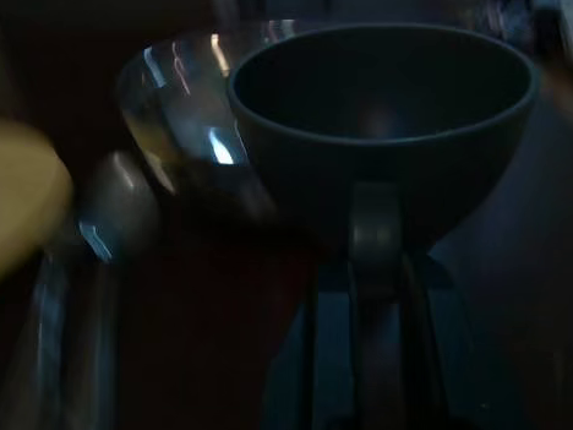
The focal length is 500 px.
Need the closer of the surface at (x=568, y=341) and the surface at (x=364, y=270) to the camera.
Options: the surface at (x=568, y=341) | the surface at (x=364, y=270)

the surface at (x=364, y=270)

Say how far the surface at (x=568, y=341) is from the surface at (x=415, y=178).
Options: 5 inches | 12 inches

5 inches

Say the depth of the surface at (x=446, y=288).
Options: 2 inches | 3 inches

3 inches

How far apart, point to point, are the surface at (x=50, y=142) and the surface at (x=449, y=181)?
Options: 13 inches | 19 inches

13 inches

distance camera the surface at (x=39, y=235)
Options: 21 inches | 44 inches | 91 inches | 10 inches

10 inches

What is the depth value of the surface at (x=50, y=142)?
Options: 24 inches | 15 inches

15 inches

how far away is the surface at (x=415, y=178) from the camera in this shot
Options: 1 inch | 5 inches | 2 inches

5 inches

